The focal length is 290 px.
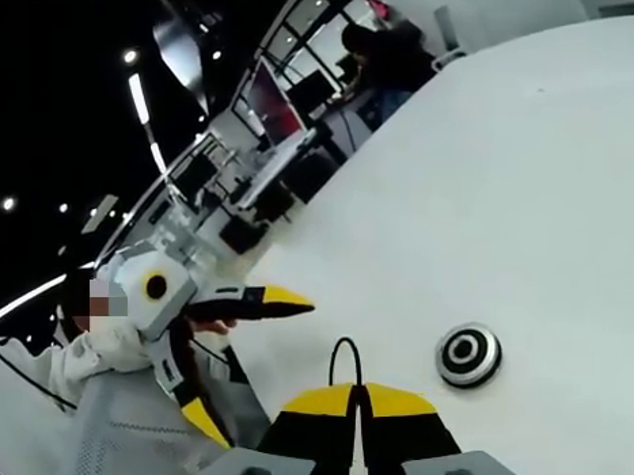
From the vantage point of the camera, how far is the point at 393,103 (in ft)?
5.961

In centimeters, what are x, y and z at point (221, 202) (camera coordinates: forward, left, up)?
(303.7, 105.4, 37.6)

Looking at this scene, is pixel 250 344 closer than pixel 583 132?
No

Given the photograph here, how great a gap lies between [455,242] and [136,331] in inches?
12.88

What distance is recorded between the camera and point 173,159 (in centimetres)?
401.5

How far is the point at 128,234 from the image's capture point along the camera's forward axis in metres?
3.962

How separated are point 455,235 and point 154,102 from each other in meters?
3.996

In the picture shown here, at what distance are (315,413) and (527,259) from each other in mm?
193

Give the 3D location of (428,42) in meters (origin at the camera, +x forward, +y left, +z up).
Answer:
(1.662, -0.767, 1.467)

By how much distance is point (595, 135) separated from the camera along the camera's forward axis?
0.595 feet

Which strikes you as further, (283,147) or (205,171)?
(205,171)

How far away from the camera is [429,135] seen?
46.8 cm

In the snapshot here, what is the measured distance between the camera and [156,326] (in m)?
0.232

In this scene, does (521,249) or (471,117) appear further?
(471,117)

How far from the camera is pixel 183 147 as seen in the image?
4.056m

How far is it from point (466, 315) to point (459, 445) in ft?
0.322

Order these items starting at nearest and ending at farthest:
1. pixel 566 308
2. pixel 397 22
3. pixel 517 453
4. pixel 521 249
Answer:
pixel 517 453
pixel 566 308
pixel 521 249
pixel 397 22

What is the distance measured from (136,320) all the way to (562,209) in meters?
0.387

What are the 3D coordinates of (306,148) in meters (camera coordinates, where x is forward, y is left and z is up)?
(0.689, 0.031, 0.219)

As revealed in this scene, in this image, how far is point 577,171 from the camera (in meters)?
0.180

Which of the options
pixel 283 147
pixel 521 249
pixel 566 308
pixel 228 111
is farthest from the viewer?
pixel 228 111

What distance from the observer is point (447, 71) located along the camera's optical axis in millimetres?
759

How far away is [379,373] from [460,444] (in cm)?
9.3
